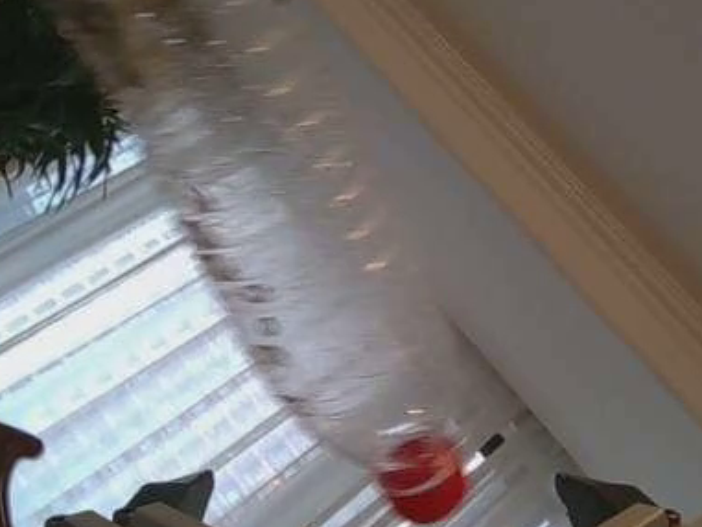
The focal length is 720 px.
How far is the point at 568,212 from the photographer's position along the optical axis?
6.283 ft

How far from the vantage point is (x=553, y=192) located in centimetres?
192.9

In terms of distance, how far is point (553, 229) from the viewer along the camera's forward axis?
1904mm

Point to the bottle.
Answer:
[266,240]

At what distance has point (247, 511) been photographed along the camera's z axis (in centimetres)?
232.5

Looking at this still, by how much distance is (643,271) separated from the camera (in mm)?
1860

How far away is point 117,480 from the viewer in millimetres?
2290
